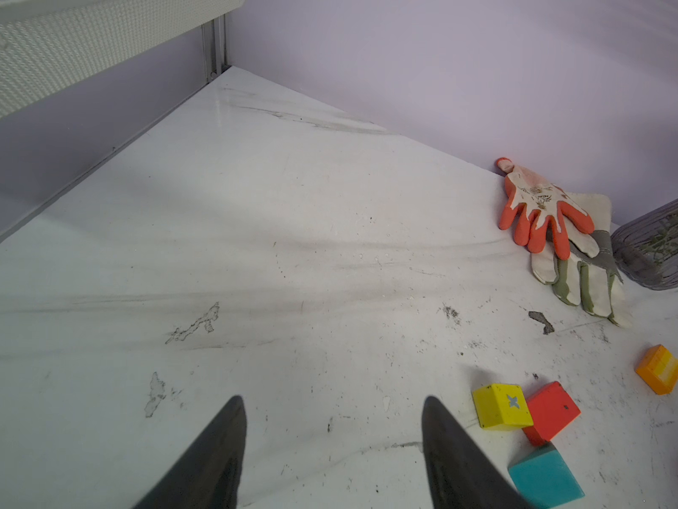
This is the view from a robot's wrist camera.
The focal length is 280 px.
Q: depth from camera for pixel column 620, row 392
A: 31.3 cm, roughly.
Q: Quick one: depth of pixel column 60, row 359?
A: Looks like 20.3 cm.
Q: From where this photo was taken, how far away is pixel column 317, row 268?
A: Depth: 30.3 cm.
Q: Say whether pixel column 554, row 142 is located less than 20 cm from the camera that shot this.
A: no
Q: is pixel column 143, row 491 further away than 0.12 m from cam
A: yes
